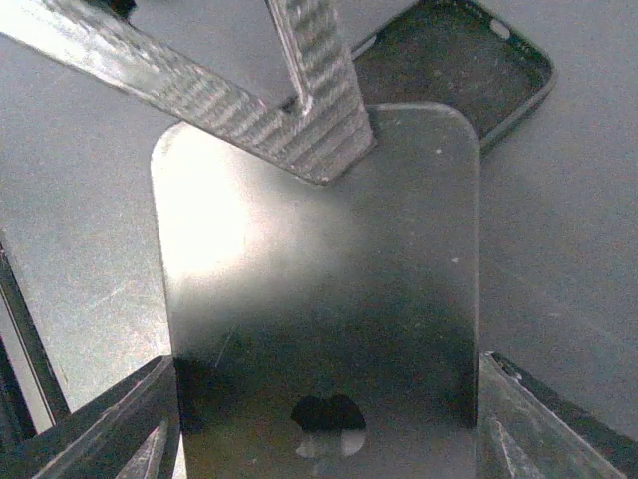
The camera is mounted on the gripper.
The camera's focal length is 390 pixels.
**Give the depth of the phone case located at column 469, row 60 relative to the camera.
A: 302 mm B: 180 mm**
B

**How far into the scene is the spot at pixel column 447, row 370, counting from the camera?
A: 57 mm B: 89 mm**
B

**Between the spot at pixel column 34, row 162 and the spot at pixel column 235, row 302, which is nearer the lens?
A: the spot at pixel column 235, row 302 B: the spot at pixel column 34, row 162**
A

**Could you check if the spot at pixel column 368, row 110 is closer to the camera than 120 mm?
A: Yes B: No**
A

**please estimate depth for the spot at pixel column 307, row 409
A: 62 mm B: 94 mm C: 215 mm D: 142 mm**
B

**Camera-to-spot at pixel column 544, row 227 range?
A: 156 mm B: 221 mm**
A

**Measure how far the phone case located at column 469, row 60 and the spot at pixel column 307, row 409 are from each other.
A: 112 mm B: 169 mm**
B

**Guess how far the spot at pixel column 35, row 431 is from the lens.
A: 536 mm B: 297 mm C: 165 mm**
C

